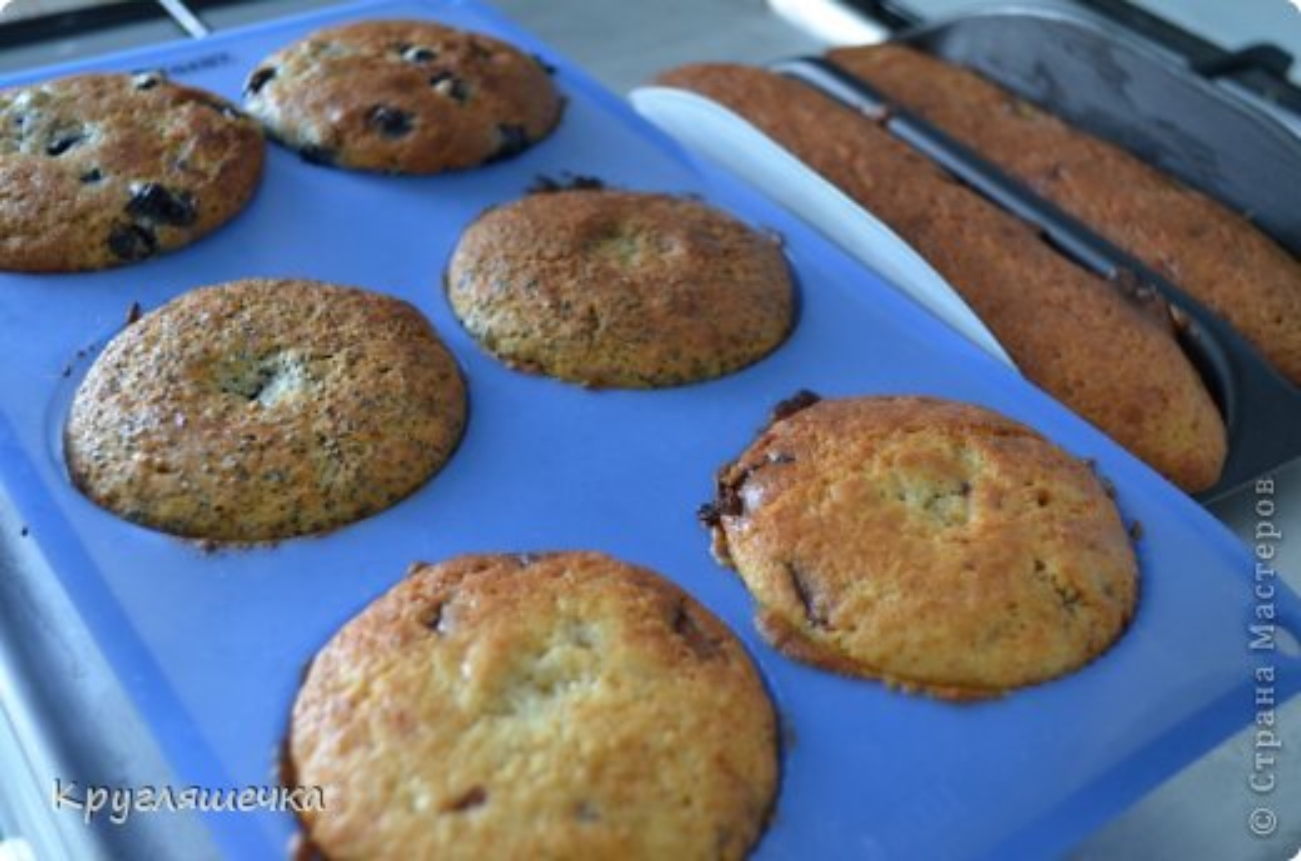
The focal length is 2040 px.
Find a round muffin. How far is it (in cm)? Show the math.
Pixel: (924, 546)
Edge pixels: (719, 496), (1134, 596)
Span in the image = √((1134 − 719)² + (596 − 496)²) = 427 px
Actual span ≈ 7.5 cm
Distance = focal length × actual span ÷ span in the image = 2040 × 7.5 ÷ 427 = 35.8 cm
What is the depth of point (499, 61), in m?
0.467
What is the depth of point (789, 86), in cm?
51.0
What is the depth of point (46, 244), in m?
0.407
